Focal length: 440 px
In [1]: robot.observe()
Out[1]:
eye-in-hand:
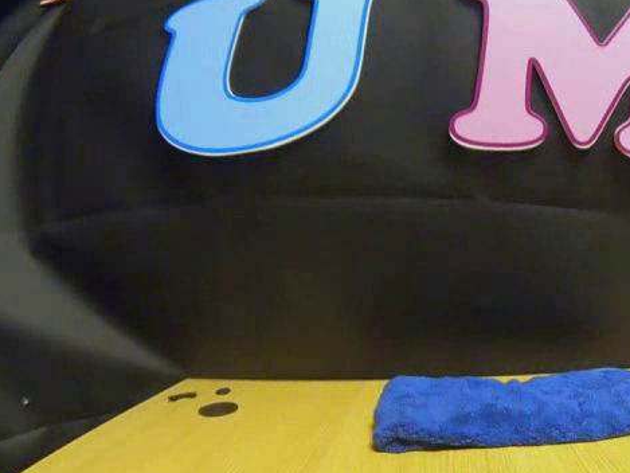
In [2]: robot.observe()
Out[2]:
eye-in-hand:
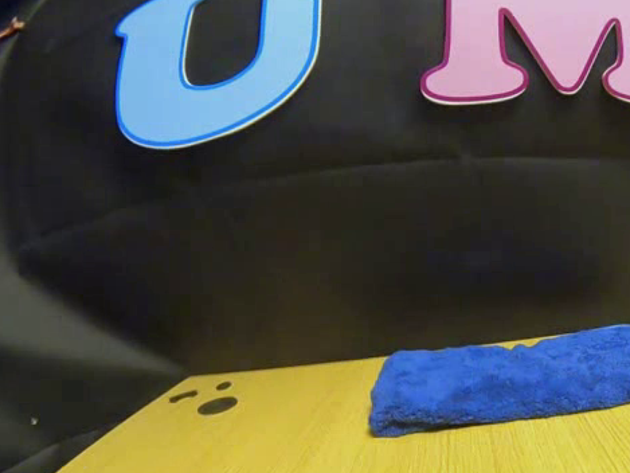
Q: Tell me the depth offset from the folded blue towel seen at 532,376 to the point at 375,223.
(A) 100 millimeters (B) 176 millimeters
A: B
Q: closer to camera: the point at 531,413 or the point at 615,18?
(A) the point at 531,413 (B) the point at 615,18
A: A
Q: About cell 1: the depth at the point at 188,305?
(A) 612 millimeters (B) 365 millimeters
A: A
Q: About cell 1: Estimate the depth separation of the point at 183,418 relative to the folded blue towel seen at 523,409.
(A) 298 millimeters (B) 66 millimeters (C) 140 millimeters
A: C
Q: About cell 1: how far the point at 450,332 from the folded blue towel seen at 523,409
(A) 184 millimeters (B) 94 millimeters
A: A
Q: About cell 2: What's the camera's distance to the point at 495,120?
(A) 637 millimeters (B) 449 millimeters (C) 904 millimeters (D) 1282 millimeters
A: B
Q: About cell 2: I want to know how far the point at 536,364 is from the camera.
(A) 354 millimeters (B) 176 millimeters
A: A
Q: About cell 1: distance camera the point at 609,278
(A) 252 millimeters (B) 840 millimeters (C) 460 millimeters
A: C
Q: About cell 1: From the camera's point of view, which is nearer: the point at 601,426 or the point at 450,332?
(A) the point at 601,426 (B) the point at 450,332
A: A
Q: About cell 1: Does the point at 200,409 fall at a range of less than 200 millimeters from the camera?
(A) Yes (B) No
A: B
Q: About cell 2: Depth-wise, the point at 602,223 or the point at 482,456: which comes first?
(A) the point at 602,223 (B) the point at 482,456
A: B
